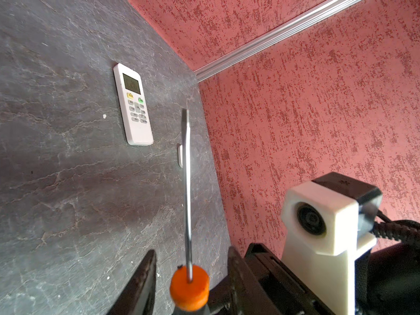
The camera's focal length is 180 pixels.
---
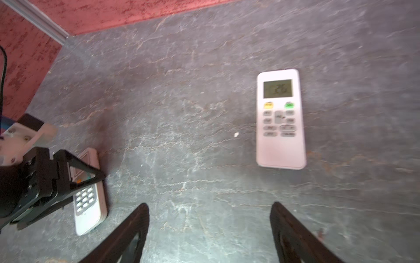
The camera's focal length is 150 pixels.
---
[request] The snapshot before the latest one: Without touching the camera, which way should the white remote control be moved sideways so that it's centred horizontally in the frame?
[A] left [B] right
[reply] B
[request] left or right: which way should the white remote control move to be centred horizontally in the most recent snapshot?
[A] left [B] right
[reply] A
